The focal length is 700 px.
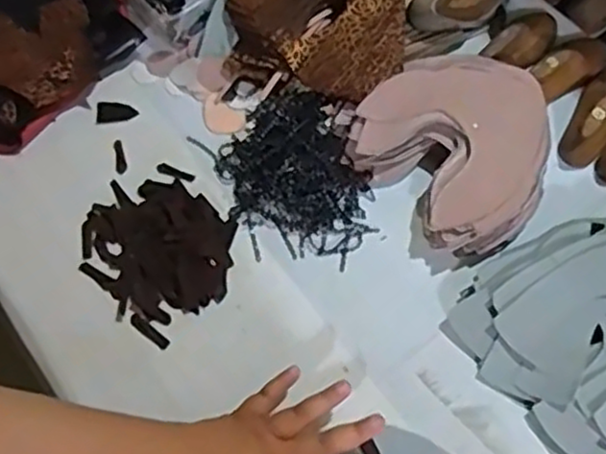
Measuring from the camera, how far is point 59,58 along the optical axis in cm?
72.0

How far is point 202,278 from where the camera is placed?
0.656 metres

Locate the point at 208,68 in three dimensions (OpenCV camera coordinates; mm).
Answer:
(-103, -174, 750)

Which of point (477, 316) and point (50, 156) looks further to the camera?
point (50, 156)

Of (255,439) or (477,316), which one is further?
(477,316)

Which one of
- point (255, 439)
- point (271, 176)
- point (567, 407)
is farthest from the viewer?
point (271, 176)

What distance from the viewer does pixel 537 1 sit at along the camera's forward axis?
0.831 m

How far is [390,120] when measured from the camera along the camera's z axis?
2.277 feet

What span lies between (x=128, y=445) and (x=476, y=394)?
313mm

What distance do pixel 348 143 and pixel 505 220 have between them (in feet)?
0.550

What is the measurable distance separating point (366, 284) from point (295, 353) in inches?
3.90

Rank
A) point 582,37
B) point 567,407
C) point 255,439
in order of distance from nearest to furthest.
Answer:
1. point 255,439
2. point 567,407
3. point 582,37

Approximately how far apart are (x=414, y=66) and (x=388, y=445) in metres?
0.372

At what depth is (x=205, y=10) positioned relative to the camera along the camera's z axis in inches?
29.54

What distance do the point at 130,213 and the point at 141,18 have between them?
10.35 inches

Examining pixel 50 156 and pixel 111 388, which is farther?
pixel 50 156

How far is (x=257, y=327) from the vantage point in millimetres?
646

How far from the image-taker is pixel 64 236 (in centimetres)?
67.6

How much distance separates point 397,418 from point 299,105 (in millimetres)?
324

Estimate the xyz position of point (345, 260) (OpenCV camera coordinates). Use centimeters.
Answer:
(4.0, 3.1, 68.6)

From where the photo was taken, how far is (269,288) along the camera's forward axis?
26.34 inches

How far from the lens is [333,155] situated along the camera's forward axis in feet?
2.329

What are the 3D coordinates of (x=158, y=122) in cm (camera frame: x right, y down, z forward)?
(-15.6, -11.4, 74.3)
